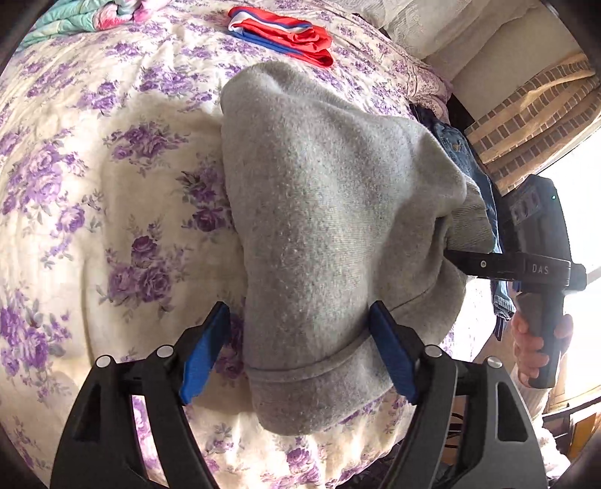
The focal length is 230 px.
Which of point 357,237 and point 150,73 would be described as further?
point 150,73

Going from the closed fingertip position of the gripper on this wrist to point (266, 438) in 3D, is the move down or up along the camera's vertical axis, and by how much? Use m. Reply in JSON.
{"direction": "down", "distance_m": 0.075}

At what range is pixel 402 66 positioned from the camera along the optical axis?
0.543m

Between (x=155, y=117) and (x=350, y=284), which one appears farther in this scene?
(x=155, y=117)

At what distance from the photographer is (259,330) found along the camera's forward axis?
0.312 feet

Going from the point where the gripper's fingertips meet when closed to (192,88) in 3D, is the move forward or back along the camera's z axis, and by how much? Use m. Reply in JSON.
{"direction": "forward", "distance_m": 0.043}

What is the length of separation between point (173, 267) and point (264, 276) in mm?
62

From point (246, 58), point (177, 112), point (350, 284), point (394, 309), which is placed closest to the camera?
point (350, 284)

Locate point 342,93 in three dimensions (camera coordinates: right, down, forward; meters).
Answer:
(0.074, -0.258, 0.323)

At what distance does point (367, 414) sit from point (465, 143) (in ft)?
2.725

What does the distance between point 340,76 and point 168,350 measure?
0.498 m

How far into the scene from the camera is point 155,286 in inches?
4.34

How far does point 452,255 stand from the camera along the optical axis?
158 millimetres

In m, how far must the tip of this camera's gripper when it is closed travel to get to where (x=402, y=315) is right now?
0.067

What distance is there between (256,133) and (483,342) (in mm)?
479

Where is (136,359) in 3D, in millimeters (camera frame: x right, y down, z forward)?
(-84, 58, 87)

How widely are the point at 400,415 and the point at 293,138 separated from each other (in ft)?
0.703

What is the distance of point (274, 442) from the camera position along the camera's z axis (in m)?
0.098

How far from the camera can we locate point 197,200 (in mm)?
141

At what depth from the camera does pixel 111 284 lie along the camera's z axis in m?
0.095

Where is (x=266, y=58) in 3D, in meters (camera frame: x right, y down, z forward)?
(-0.049, -0.284, 0.261)

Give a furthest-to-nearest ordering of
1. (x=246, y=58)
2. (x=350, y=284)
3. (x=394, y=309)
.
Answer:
(x=246, y=58)
(x=394, y=309)
(x=350, y=284)

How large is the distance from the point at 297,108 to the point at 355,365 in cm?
13.7

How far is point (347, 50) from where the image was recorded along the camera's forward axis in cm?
44.7

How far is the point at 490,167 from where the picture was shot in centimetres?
62.3

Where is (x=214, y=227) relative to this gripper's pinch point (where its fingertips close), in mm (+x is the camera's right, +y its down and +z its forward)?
(-54, -47, 10)
